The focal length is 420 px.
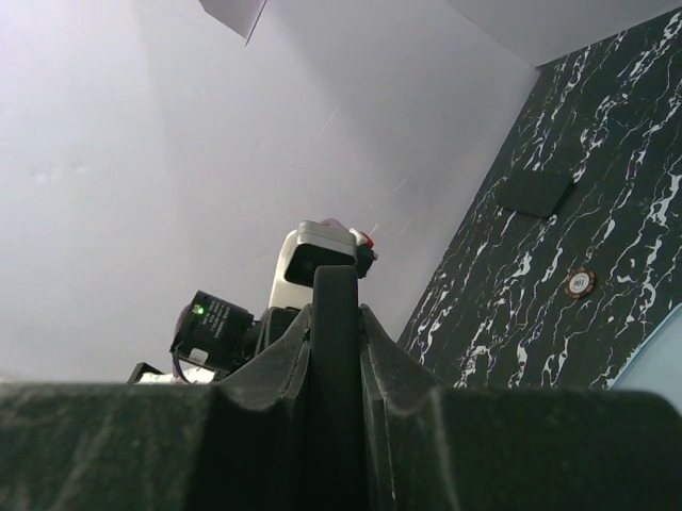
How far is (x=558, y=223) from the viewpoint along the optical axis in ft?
1.923

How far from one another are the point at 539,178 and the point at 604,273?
24.0cm

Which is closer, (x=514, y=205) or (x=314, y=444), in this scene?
(x=314, y=444)

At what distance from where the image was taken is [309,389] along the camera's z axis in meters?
0.092

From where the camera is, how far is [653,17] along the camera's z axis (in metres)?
0.609

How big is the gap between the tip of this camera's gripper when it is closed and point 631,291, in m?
0.427

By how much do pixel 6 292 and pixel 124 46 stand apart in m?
0.472

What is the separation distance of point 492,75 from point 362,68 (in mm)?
280

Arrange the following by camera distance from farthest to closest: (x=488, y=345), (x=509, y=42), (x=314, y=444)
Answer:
(x=509, y=42) > (x=488, y=345) > (x=314, y=444)

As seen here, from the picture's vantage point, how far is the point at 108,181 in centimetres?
73.1

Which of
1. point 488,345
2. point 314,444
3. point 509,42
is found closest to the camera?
point 314,444

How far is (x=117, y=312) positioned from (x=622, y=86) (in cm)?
90.9

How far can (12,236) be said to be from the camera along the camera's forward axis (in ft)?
2.330

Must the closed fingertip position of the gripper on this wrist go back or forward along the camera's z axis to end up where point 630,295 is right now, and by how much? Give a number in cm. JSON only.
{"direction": "forward", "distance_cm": 29.1}

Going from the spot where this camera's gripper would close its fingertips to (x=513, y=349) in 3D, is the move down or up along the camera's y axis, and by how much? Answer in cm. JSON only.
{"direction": "down", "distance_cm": 10.0}

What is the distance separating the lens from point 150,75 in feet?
2.359

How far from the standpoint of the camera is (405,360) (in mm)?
94

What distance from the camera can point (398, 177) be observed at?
0.847 metres

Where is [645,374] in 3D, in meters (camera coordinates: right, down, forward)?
(0.283, 0.107, 0.384)

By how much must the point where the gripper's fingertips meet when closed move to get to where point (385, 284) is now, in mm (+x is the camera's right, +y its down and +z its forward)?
(93, 33, 727)

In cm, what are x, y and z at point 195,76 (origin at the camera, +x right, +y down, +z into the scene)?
(-25.9, -32.6, 73.5)

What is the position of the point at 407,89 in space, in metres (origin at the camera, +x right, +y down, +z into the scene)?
(0.131, -0.336, 0.824)

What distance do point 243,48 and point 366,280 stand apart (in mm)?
495

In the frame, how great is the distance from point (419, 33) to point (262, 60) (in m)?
0.311

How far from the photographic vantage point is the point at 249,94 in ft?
2.496

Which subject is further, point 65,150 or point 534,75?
point 534,75
